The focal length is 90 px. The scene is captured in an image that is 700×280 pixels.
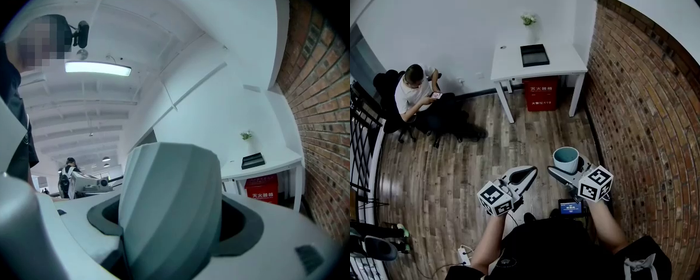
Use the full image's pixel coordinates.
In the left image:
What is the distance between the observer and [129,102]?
277.4cm

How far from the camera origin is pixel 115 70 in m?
1.185

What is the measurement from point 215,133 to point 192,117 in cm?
52.7

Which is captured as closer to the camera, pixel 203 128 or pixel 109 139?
pixel 203 128

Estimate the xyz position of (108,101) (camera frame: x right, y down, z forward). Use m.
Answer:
(-2.080, -1.245, 2.312)

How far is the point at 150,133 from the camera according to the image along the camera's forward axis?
3243 mm

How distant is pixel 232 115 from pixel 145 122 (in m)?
2.358

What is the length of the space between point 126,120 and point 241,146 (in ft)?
14.819

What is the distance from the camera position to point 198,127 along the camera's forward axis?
1557 mm

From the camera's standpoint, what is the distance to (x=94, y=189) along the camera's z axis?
156 millimetres

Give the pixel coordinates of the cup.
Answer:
[168,210]

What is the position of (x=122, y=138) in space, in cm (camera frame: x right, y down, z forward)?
(-315.3, -7.3, 493.0)

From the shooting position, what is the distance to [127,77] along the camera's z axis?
2.011 metres

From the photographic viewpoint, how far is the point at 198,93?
1464 millimetres

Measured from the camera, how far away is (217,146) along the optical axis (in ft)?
4.435

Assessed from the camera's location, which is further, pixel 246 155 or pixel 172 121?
pixel 172 121

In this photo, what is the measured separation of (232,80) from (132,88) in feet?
9.019

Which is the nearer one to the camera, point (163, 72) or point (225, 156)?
point (225, 156)
